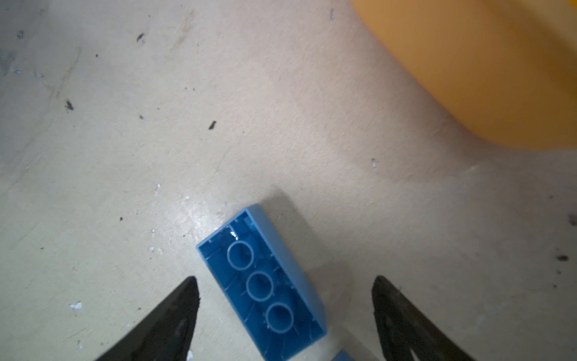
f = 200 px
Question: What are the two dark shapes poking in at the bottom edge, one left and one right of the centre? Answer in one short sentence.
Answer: They are the fingers of a gripper.

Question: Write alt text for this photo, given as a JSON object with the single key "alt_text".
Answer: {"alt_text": "A blue toy brick lies upside down on a pale, speckled surface between two dark gripper fingers, with part of a yellow-orange object at the top right."}

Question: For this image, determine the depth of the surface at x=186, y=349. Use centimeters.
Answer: 8.6 cm.

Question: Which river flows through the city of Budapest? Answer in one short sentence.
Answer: The Danube flows through Budapest.

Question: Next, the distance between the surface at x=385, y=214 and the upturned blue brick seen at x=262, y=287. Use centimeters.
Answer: 7.3 cm.

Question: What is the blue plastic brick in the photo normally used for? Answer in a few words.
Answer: Building toy models

